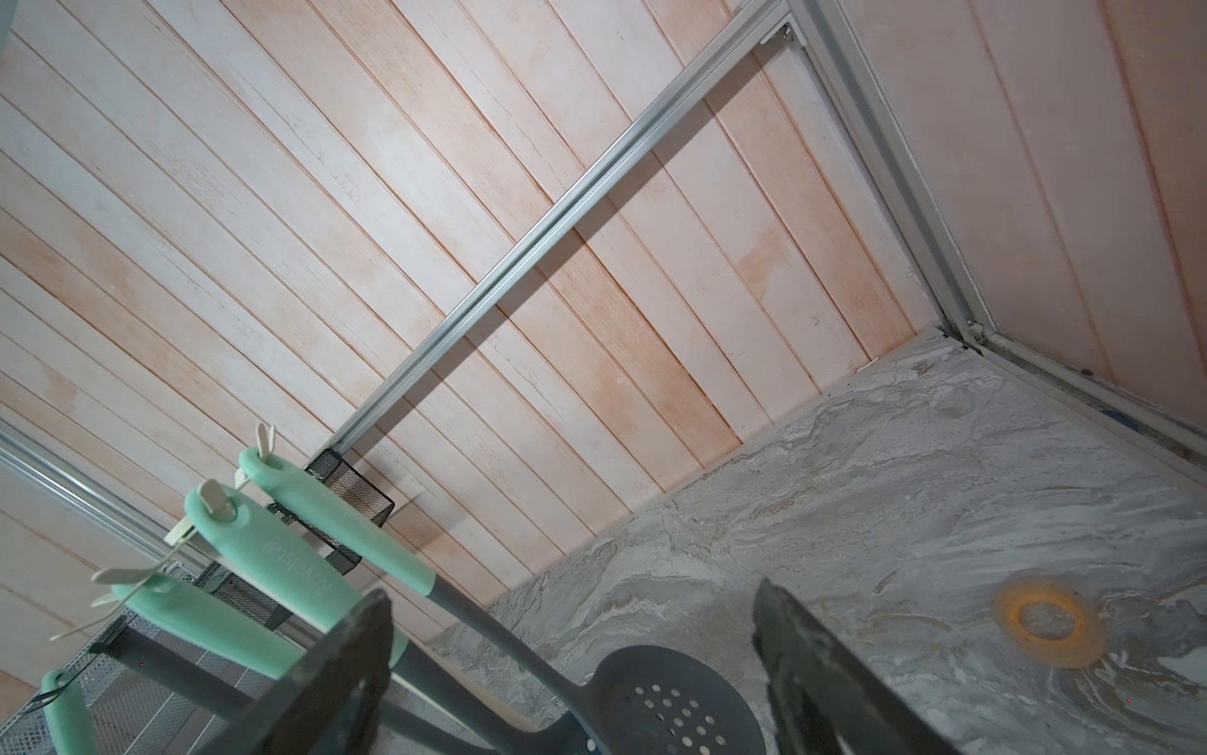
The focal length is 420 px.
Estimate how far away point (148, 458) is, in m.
0.738
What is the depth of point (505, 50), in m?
0.443
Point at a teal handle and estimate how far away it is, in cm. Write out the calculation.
Location: (283, 480)
Endpoints: (242, 452), (432, 588)
Apparent size = sqrt((432 - 242)**2 + (588 - 452)**2) = 234 px
Actual size ~ 10.9 cm
Depth = focal length * actual size / apparent size = 420 * 10.9 / 234 = 19.6 cm
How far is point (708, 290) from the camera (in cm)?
52.7
